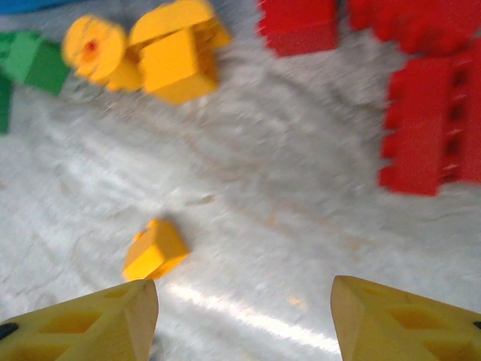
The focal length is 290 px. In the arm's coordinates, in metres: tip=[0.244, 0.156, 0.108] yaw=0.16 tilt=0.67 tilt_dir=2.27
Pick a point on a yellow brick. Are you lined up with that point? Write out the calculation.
Yellow brick: pixel (158, 250)
Spot straight below the gripper: (301, 255)
Error right in the picture ≈ -0.085 m
Error up in the picture ≈ 0.004 m
Picture right, in the arm's axes = (cos(yaw), sin(yaw)) = (cos(0.16), sin(0.16)) = (0.987, 0.159)
Picture up, in the arm's axes = (-sin(yaw), cos(yaw)) = (-0.159, 0.987)
Move = error right × picture right + error up × picture up = -0.085 × (0.987, 0.159) + 0.004 × (-0.159, 0.987) = (-0.085, -0.010) m
New position = tip + move = (0.244, 0.156) + (-0.085, -0.010) = (0.159, 0.146) m
Length of the move = √((-0.085)² + (-0.010)²) = 0.086 m
Lined up (within 0.02 m)? 0.086 ≥ 0.02, so no
